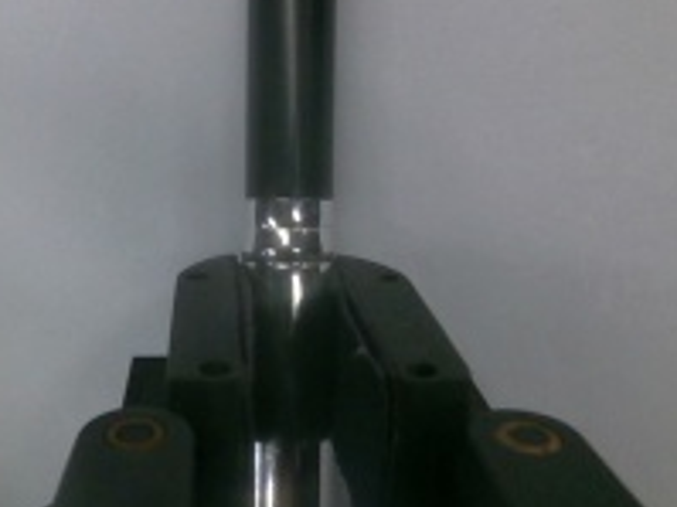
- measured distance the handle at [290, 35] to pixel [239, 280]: 3 cm
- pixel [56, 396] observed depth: 11 cm
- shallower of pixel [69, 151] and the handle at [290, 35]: the handle at [290, 35]
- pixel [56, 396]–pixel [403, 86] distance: 7 cm
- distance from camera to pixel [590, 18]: 11 cm
